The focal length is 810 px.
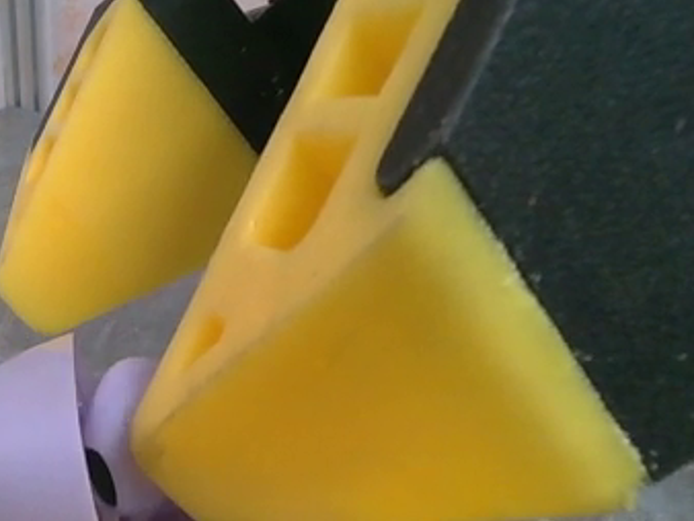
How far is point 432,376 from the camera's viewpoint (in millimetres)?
58

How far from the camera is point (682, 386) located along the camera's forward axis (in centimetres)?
6.4

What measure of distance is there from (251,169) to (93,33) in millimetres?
40

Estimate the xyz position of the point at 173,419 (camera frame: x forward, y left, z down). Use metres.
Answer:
(0.064, 0.014, 0.013)

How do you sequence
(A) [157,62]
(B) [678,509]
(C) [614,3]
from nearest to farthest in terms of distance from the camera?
(C) [614,3] < (A) [157,62] < (B) [678,509]

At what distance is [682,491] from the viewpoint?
44.7 centimetres

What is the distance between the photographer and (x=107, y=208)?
5.81 inches

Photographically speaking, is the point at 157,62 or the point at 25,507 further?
the point at 157,62

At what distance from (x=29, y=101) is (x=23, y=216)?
0.79 meters

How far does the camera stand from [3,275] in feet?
0.45

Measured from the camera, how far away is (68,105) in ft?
0.49

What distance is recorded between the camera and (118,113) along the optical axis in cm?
14.7

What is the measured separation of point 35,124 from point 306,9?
0.70m

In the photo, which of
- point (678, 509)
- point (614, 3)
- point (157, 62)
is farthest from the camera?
point (678, 509)

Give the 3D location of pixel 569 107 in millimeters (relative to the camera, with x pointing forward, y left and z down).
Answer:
(54, -14, -10)

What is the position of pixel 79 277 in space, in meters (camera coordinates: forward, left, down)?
(0.146, 0.050, 0.003)

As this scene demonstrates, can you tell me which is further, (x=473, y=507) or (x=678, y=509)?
(x=678, y=509)

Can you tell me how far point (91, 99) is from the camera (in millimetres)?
143

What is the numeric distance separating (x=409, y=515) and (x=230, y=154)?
4.19 inches

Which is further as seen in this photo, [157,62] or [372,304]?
[157,62]

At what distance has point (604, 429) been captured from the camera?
0.06 metres

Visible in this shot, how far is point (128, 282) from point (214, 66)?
0.146 feet

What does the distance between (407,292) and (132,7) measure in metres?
0.11
